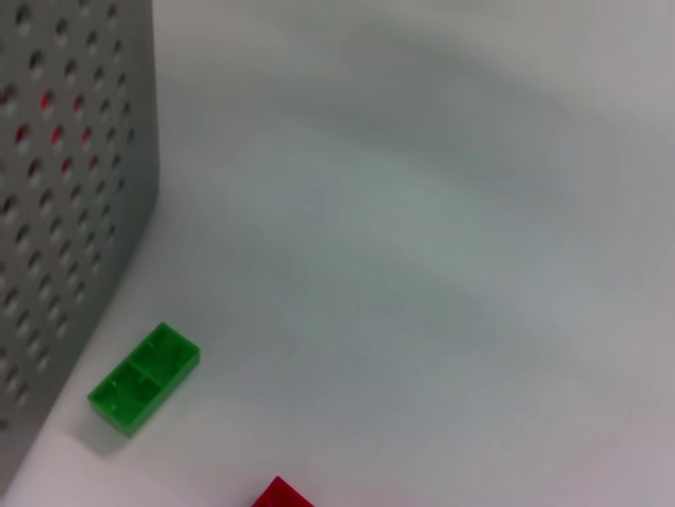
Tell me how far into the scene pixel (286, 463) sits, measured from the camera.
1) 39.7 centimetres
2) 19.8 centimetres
2)
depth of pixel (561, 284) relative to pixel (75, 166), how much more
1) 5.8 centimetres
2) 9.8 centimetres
2)
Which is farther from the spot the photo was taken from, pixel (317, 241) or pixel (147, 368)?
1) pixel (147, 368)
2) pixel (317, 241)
2)
